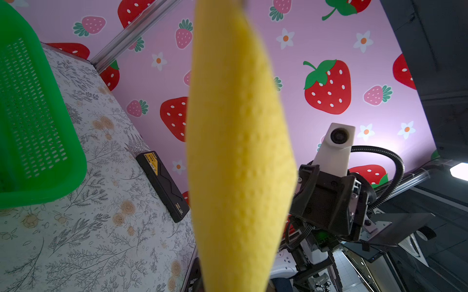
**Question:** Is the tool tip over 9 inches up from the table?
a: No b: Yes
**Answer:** b

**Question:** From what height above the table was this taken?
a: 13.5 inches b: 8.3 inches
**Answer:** a

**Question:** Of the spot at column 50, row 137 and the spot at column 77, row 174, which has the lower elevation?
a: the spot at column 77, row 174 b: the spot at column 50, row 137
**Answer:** b

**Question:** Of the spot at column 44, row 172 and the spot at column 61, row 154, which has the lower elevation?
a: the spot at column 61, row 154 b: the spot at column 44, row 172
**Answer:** b

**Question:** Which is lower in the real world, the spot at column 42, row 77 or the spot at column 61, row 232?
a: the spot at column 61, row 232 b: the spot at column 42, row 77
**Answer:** a

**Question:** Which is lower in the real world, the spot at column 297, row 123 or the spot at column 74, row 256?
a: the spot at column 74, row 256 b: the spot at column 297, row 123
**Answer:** a

